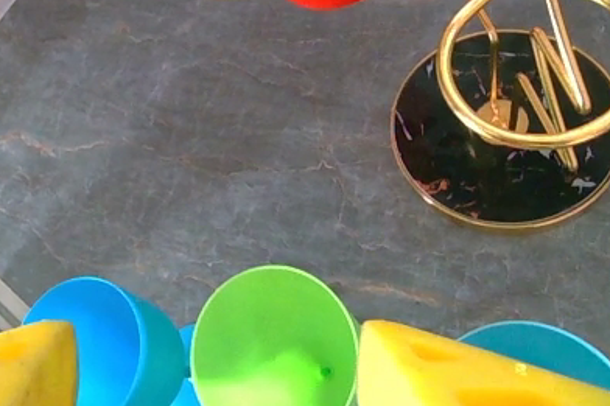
right or left: where does the blue cup seen at (128, 344) have to go to get to the green cup seen at (274, 360)?
right
Would moving the gripper ahead by 30 centimeters carry its fingertips past the blue cup seen at (128, 344)? Yes or no?
Yes
Would the gripper's fingertips pass the green cup seen at (274, 360) on a forward move of 10 centimeters? Yes or no?
No
If the goal is to widen the gap to the green cup seen at (274, 360), should the gripper travel up or down in the image?
up
